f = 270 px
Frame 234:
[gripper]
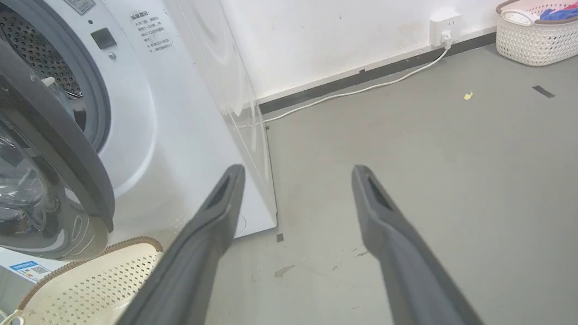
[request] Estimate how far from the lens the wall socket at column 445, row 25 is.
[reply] Roughly 87.8 cm
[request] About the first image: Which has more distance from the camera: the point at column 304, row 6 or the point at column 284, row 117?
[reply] The point at column 284, row 117
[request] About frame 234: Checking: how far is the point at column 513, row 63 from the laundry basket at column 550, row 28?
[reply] Roughly 15.1 cm
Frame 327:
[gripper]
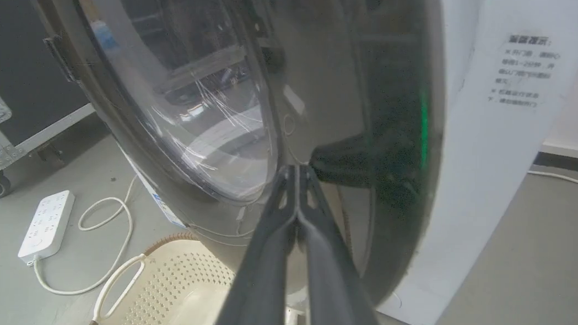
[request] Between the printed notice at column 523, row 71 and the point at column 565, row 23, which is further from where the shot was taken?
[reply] The printed notice at column 523, row 71
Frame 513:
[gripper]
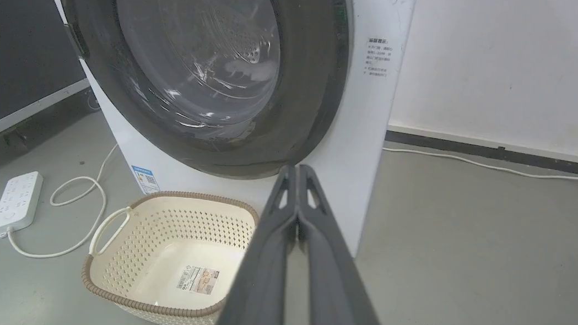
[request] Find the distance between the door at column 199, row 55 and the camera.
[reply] Roughly 47.8 cm
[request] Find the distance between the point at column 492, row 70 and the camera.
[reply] Roughly 75.4 cm
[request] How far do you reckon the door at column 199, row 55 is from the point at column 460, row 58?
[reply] Roughly 73.2 cm
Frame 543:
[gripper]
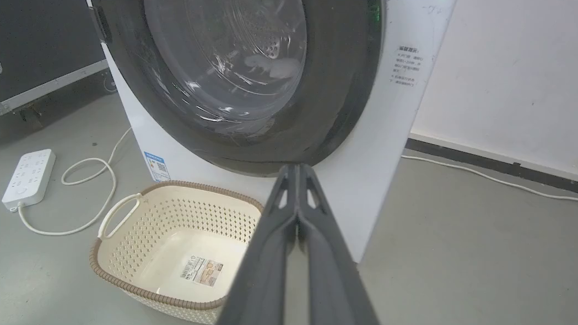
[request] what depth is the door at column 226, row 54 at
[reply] Roughly 47.3 cm
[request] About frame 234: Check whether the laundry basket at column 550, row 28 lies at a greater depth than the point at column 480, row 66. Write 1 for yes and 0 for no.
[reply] 0
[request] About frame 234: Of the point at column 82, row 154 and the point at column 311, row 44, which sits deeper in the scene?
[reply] The point at column 311, row 44
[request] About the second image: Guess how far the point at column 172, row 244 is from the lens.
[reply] Roughly 50.9 cm
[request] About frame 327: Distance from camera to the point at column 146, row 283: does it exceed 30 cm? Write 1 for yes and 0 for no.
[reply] 1
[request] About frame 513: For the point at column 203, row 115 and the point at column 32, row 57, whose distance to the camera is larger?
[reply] The point at column 32, row 57
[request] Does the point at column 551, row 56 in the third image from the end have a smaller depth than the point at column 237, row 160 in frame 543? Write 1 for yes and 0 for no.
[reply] 1
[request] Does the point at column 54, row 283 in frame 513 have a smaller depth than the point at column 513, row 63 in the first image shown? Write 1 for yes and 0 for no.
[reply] 1
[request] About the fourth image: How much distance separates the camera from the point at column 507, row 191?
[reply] Roughly 82.4 cm
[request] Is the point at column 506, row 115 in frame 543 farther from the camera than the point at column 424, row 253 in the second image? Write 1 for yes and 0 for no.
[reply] 1
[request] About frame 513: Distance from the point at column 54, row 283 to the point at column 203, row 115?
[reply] Roughly 54.2 cm
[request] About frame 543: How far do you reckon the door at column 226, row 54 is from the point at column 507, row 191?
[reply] Roughly 91.2 cm
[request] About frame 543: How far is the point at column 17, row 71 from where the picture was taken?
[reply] Roughly 87.2 cm
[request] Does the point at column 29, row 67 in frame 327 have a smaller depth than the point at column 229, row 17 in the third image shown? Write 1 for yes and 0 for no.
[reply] 0
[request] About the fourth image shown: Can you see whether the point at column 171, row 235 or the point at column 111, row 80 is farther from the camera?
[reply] The point at column 111, row 80
